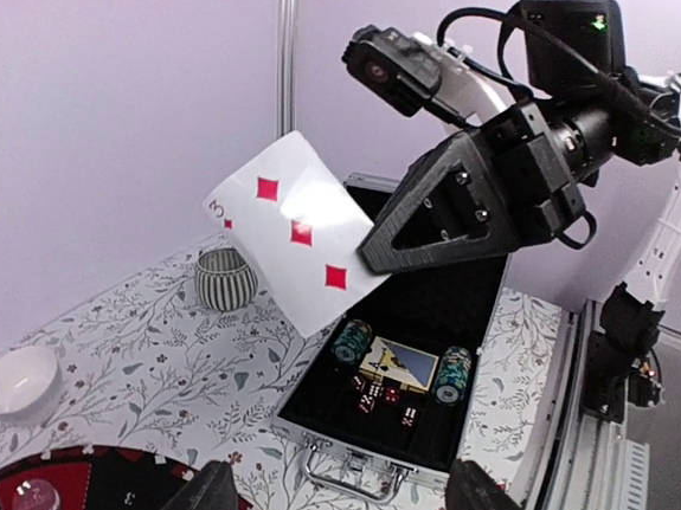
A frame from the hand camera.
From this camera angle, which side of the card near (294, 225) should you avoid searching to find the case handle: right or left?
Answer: left
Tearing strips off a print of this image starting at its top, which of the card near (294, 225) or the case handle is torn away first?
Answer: the card
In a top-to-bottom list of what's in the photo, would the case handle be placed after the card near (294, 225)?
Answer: yes
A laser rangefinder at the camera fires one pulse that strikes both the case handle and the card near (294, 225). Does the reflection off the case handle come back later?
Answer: yes
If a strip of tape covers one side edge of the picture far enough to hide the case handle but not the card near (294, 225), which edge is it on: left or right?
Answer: right
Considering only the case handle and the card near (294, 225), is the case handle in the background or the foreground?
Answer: the background
